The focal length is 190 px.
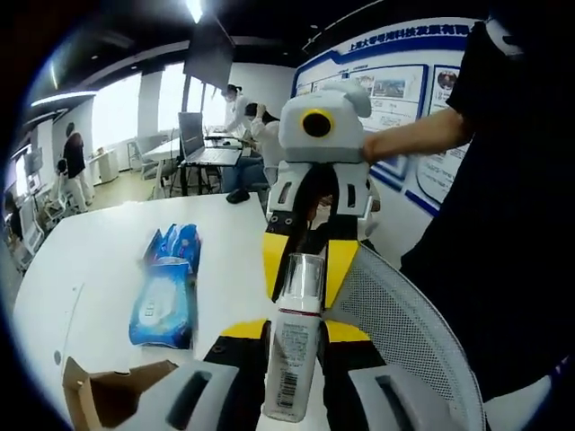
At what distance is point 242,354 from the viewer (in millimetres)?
67

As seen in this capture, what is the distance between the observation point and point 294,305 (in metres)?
0.12

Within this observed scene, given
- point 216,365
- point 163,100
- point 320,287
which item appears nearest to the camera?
point 216,365

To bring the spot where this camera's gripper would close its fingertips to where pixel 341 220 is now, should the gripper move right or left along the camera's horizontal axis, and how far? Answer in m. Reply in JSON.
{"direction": "right", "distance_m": 0.036}

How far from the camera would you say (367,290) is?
276 millimetres

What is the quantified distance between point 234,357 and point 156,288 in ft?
1.06

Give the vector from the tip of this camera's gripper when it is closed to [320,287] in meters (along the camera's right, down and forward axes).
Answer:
(0.019, -0.015, -0.003)

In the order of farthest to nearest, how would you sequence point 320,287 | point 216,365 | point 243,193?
point 243,193, point 320,287, point 216,365

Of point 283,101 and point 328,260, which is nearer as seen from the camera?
point 328,260

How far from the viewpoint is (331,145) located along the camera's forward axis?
143 mm

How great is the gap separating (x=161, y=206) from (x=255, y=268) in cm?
48.5

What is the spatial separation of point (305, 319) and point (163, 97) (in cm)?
462.5

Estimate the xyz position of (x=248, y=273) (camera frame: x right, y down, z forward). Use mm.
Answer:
(-104, 88, 402)

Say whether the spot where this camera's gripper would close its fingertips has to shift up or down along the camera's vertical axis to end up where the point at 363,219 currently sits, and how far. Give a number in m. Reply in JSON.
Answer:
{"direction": "up", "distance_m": 0.061}

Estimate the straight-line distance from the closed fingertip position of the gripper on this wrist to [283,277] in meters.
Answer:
0.02

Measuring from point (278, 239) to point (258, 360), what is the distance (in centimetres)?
8.6

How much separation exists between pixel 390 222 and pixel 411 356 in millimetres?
1536

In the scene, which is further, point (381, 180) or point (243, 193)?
point (381, 180)

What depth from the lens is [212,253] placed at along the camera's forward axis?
1.427ft

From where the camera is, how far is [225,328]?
0.938 ft

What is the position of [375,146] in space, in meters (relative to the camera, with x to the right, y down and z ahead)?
(0.109, -0.119, 0.225)

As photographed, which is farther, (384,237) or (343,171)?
(384,237)

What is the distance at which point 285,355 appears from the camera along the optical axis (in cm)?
11.0

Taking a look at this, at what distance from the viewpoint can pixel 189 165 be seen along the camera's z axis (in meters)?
0.72

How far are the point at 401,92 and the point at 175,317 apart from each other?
1.93 meters

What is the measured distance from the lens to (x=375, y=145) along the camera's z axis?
0.22 m

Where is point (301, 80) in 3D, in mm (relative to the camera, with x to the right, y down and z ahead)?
(105, -2947, 2760)
